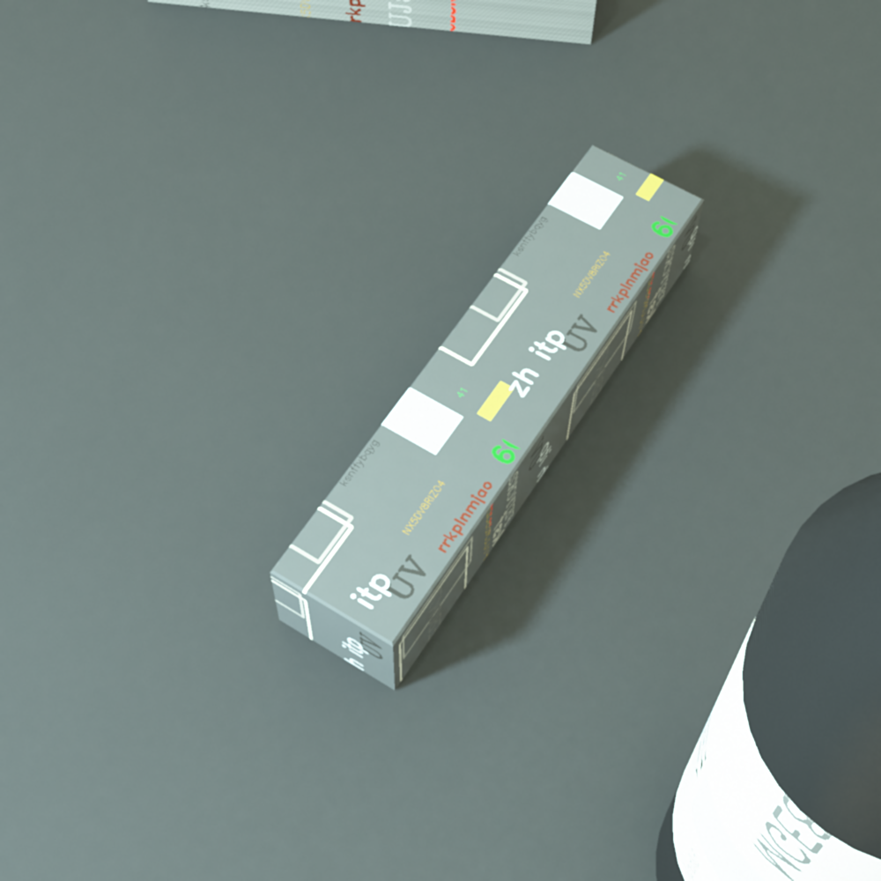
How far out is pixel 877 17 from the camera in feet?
2.138

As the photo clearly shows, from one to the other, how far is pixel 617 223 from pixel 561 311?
0.136 ft

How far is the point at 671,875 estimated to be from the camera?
459mm

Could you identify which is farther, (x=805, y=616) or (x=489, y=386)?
(x=489, y=386)

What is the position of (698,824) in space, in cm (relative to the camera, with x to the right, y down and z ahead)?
(6.6, 9.8, 41.4)

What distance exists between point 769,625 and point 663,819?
0.182 metres

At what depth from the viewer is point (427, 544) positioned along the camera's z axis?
0.494 m

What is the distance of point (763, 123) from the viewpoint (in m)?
0.625

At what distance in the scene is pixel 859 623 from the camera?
0.981 feet

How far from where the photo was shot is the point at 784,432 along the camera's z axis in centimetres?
55.8

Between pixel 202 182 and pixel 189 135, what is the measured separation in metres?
0.024

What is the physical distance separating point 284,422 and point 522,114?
0.161m

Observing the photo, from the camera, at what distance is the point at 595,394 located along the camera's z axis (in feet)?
1.835

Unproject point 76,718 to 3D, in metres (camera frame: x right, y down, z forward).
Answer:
(-0.113, 0.086, 0.506)

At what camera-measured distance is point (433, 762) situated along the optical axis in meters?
0.500

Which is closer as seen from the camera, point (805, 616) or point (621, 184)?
point (805, 616)

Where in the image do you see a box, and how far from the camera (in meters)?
(485, 418), 0.516 meters
